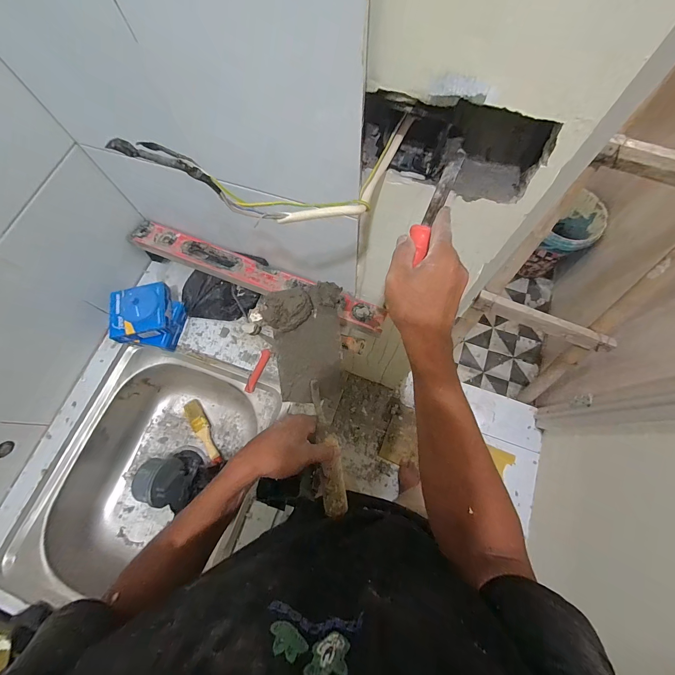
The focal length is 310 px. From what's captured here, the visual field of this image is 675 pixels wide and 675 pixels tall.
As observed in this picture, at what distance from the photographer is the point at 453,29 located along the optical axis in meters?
0.25

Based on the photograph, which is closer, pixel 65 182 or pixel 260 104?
pixel 260 104

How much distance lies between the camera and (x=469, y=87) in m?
0.28

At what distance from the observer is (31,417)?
1.997 feet

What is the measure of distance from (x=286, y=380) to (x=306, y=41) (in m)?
0.51

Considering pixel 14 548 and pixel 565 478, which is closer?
pixel 14 548

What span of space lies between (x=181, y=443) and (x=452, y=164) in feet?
2.56

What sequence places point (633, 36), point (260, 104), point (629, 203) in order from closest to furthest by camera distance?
1. point (633, 36)
2. point (260, 104)
3. point (629, 203)

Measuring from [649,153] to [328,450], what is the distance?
881 millimetres

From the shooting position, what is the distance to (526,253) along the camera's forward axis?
988 mm

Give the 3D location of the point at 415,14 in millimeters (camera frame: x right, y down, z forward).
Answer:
(61, -253, 246)

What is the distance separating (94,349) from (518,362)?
67.29 inches

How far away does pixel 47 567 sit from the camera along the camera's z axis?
576 mm

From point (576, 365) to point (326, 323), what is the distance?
49.71 inches

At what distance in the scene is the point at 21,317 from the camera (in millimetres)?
552

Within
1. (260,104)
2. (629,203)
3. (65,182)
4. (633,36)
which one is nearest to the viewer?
(633,36)

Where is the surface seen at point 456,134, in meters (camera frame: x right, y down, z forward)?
(0.136, -0.233, 0.360)

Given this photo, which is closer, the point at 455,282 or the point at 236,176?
the point at 455,282

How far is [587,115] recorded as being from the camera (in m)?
0.27

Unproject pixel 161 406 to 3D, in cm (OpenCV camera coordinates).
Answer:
(-42.2, 16.6, 75.6)

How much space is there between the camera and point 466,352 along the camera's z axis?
1.59 meters

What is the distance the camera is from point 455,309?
0.33 meters

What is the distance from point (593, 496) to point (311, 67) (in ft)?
4.68
